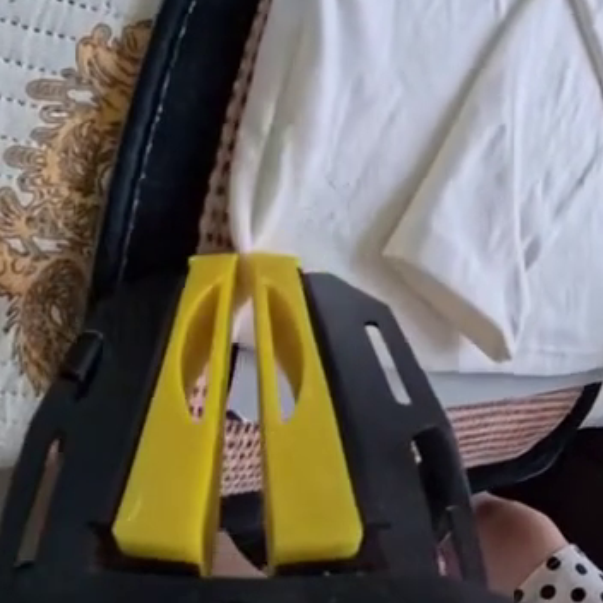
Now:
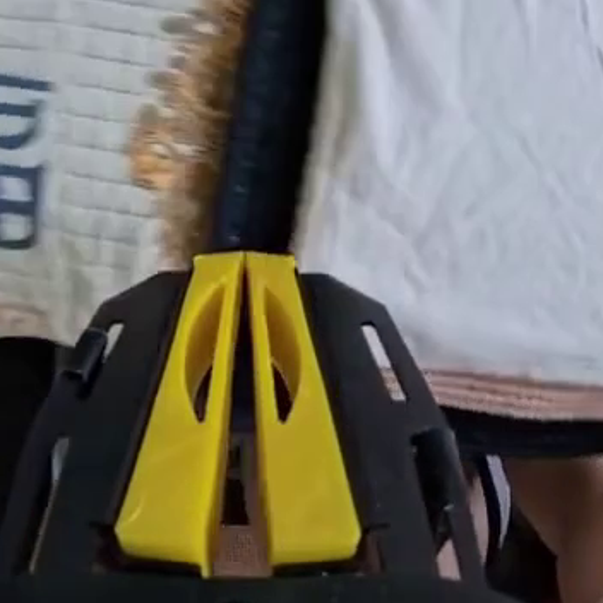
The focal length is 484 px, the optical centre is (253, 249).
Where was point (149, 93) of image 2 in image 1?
[5, 173]
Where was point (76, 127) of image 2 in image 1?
out of view
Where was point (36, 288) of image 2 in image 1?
out of view
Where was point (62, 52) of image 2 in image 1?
out of view
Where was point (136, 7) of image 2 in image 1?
out of view
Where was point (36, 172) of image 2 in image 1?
out of view
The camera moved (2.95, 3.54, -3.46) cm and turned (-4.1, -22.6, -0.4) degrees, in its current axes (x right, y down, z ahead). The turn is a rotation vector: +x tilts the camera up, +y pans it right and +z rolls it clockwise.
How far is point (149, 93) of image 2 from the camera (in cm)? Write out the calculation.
In image 1: (5, 173)
Lens distortion: too large to triangulate
Estimated depth ≈ 23.6 cm
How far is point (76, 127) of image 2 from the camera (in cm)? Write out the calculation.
In image 1: out of view, so can't triangulate
Estimated depth ≈ 23.4 cm
